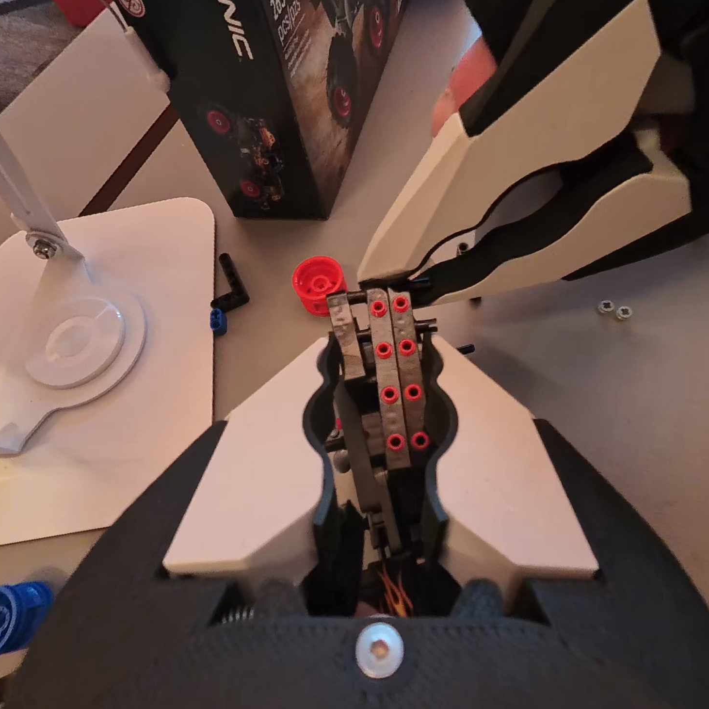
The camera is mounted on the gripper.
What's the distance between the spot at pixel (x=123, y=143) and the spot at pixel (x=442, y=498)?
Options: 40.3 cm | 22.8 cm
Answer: 40.3 cm
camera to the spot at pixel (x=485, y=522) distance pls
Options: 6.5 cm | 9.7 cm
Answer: 6.5 cm
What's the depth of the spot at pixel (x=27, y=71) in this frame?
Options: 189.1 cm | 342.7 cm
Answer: 189.1 cm
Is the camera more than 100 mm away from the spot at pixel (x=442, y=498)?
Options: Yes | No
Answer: No
